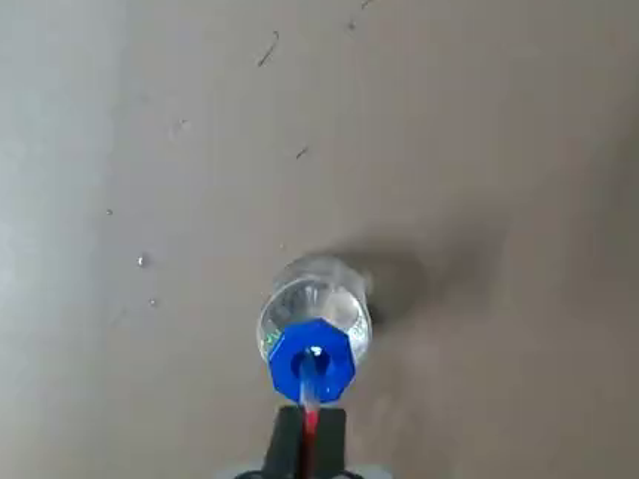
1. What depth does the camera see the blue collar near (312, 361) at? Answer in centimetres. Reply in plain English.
Relative to the camera, the blue collar near (312, 361) sits at a depth of 24.0 centimetres.
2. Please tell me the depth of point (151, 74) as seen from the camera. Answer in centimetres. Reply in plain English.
Point (151, 74) sits 32.1 centimetres from the camera.
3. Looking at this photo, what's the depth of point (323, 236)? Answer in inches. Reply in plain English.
Looking through the camera, point (323, 236) is about 13.2 inches away.
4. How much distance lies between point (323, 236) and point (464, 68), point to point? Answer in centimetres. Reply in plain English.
Measured point to point, point (323, 236) and point (464, 68) are 12.4 centimetres apart.
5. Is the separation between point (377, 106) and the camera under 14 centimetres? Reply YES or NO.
NO
